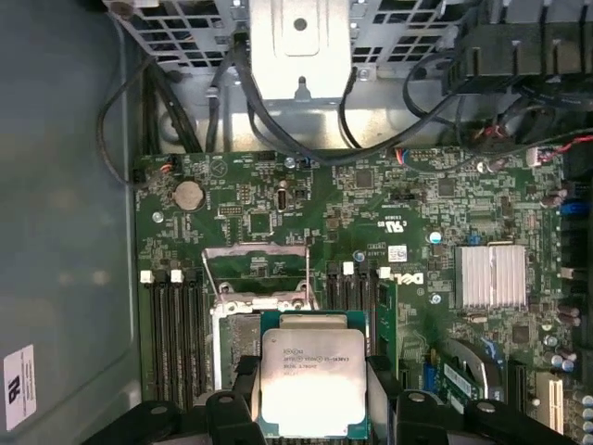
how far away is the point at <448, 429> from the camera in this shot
10.1 cm
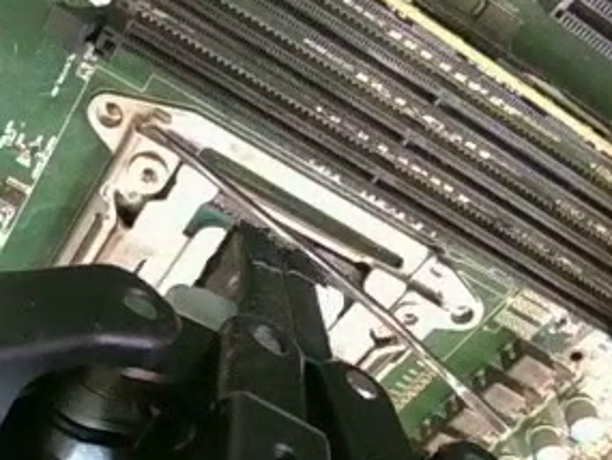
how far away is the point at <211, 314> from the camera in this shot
12.7 cm
